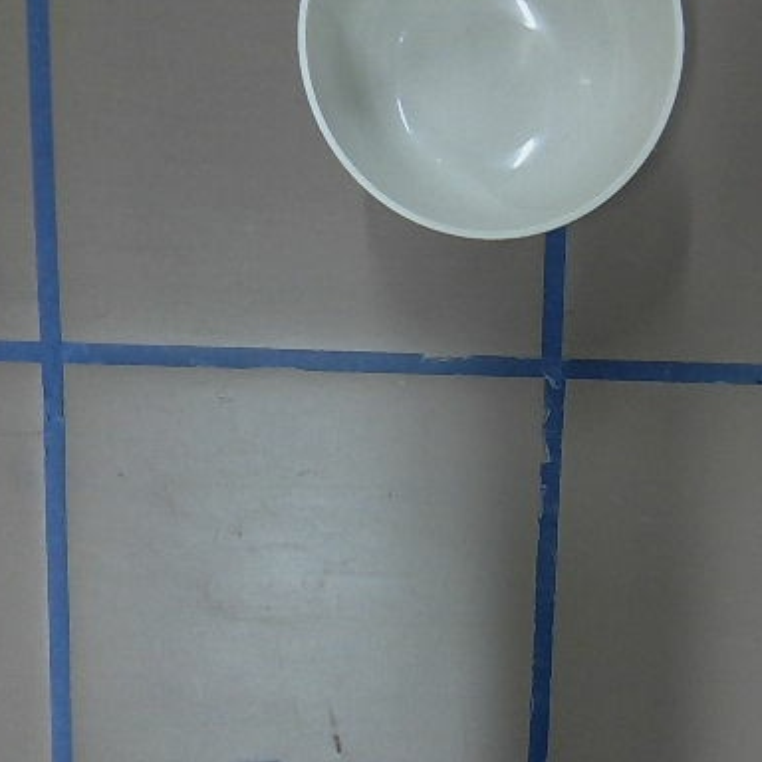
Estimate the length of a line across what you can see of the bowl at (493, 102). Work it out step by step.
Actual span ≈ 14.3 cm
Opposite edges: (310, 104), (671, 104)
Apparent span = 671 - 310 = 361 px
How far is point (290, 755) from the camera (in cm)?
47.2
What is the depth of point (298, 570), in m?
0.46
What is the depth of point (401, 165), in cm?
41.3
